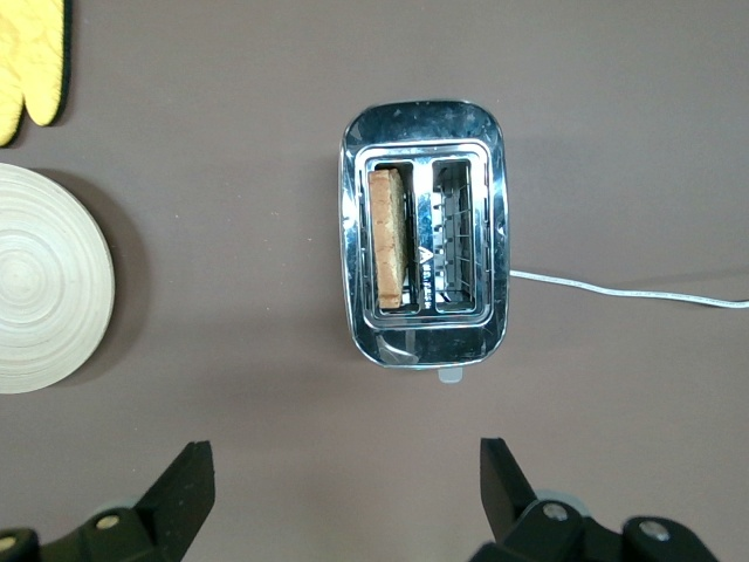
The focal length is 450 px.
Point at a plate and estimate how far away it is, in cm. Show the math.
Position in the image: (55, 260)
Opposite edges: (57, 184), (57, 381)
Size in the image = 381 - 184 = 197 px
Real size ≈ 25.9 cm
Depth = focal length · real size / size in the image = 450 · 25.9 / 197 = 59.2 cm
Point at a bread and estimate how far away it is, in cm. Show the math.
Position in the image: (386, 184)
Opposite edges: (384, 170), (396, 307)
Size in the image = √((396 - 384)² + (307 - 170)²) = 138 px
Real size ≈ 12.7 cm
Depth = focal length · real size / size in the image = 450 · 12.7 / 138 = 41.4 cm
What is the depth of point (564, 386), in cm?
59.8
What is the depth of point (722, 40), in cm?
54.5
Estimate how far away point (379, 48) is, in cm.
56.5
